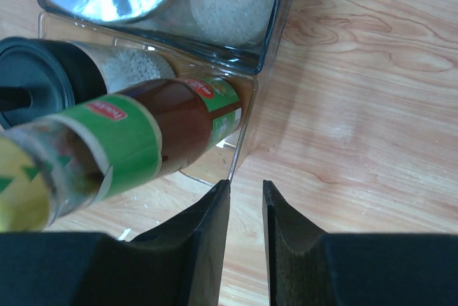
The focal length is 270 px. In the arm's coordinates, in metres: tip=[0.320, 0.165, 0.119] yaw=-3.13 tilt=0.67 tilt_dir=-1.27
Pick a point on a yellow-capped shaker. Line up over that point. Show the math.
Yellow-capped shaker: at (20, 200)
Going straight down, the gripper lands at: (274, 148)
Offset right in the image ≈ -0.031 m
Offset up in the image ≈ 0.027 m (measured in the arm's xy plane; from this camera angle, the point appears below the landing spot)
Image right, in the arm's axes = (cos(yaw), sin(yaw)) = (cos(-3.13), sin(-3.13)) = (-1.000, -0.012)
Image up, in the arm's axes = (-sin(yaw), cos(yaw)) = (0.012, -1.000)
Move = offset right × image right + offset up × image up = -0.031 × (-1.000, -0.012) + 0.027 × (0.012, -1.000) = (0.031, -0.027) m
New position = tip + move = (0.320, 0.165) + (0.031, -0.027) = (0.351, 0.138) m
Length of the move = √(0.031² + (-0.027)²) = 0.041 m
Lined up to begin with (within 0.02 m)? 0.041 ≥ 0.02, so no
